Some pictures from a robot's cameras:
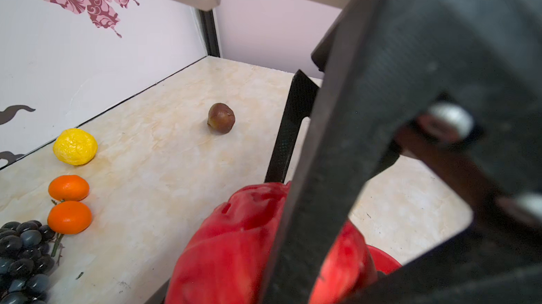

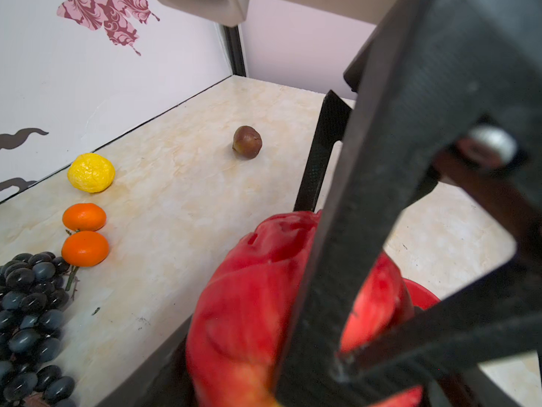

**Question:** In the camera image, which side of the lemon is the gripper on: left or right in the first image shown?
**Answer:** right

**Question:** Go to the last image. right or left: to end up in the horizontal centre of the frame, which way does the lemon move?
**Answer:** right

